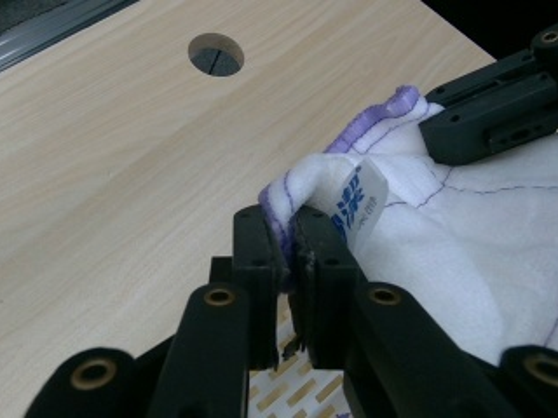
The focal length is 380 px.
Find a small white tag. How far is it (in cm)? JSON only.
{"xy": [361, 194], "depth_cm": 9.5}
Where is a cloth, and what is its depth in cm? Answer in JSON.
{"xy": [492, 239], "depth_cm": 10.3}
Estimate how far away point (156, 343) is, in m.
0.228
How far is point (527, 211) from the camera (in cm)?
10.5
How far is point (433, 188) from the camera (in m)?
0.117
